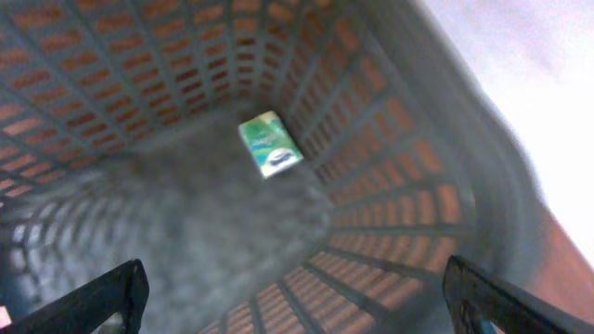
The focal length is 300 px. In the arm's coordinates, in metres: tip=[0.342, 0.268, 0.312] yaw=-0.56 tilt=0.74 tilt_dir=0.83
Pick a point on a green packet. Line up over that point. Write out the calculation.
Green packet: pixel (271, 145)
Going straight down, the gripper lands at: (258, 256)
Gap right in the picture ≈ 0.010 m
Gap up in the picture ≈ 0.136 m
Picture right, in the arm's axes = (cos(yaw), sin(yaw)) = (cos(-0.56), sin(-0.56)) = (0.847, -0.531)
Picture up, in the arm's axes = (-sin(yaw), cos(yaw)) = (0.531, 0.847)
Move = gap right × picture right + gap up × picture up = 0.010 × (0.847, -0.531) + 0.136 × (0.531, 0.847) = (0.081, 0.110) m
Target = tip + move = (0.342, 0.268) + (0.081, 0.110) = (0.423, 0.378) m
Distance to move = √(0.081² + 0.110²) = 0.137 m
Lined up before moving (within 0.02 m)? 0.137 ≥ 0.02, so no
